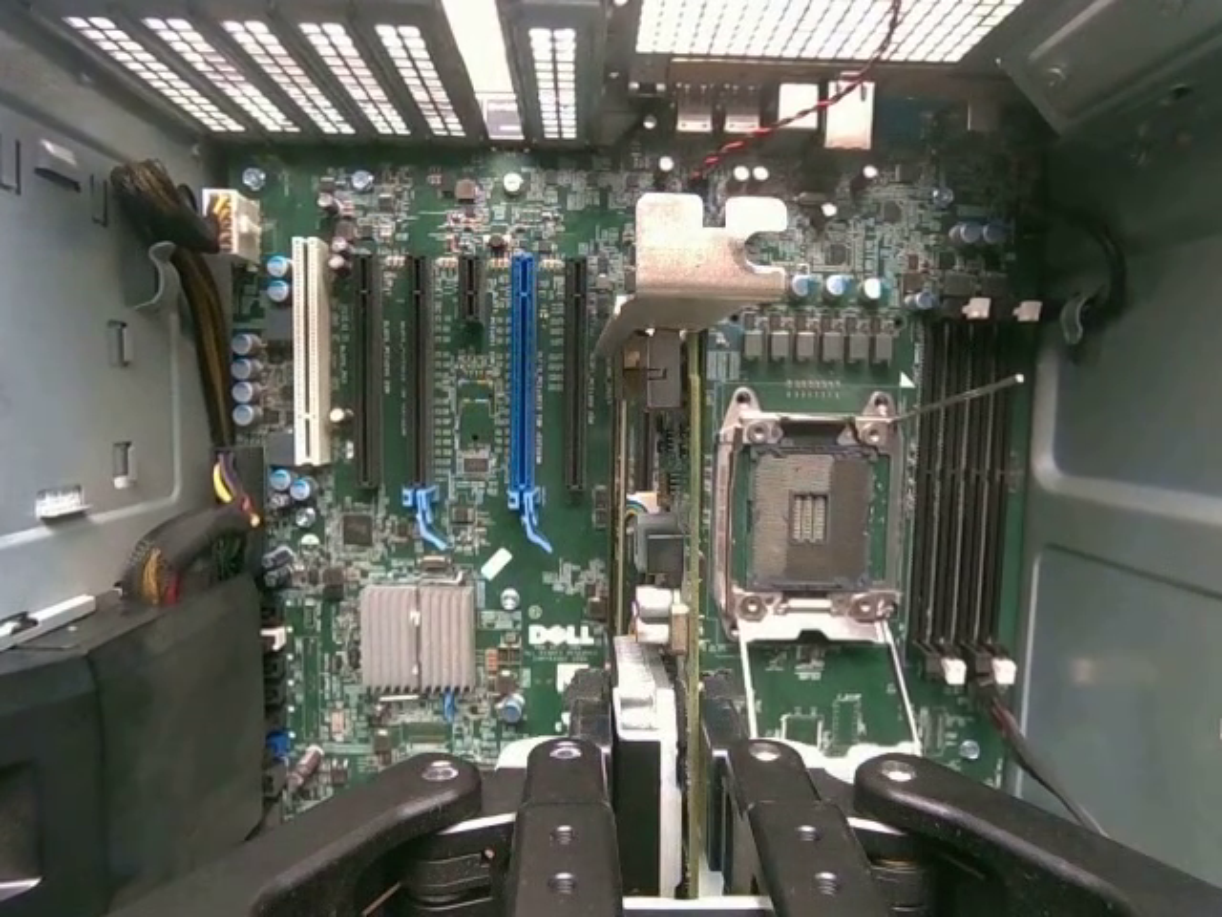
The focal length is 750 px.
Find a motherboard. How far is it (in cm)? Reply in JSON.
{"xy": [503, 495], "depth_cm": 30.2}
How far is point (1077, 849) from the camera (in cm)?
8.4
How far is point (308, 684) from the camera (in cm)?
30.5
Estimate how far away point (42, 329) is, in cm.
20.4
